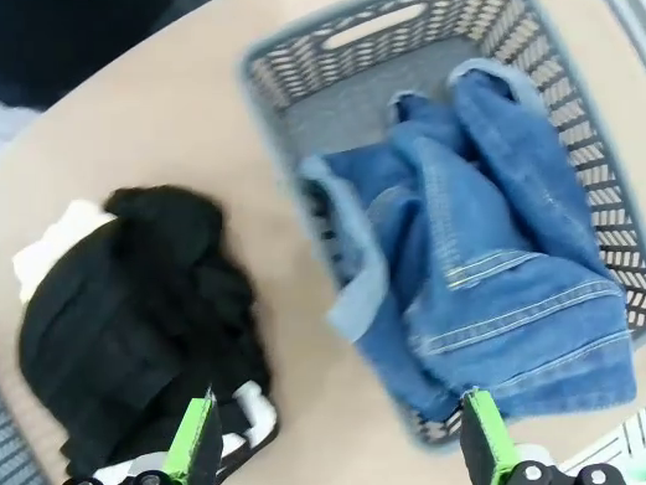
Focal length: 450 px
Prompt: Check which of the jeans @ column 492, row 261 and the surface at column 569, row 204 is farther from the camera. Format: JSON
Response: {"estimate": "surface at column 569, row 204"}

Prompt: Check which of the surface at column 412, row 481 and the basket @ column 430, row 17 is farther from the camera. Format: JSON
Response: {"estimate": "surface at column 412, row 481"}

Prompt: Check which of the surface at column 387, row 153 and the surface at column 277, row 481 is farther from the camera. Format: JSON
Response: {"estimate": "surface at column 277, row 481"}

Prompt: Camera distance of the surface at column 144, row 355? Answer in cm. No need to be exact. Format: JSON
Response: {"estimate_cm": 29}

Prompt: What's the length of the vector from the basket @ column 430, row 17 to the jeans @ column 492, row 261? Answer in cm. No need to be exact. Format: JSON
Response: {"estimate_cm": 21}

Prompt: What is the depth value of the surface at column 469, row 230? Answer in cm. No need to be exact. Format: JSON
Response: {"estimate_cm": 26}

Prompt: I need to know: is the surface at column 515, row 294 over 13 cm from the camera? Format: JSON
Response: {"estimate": true}

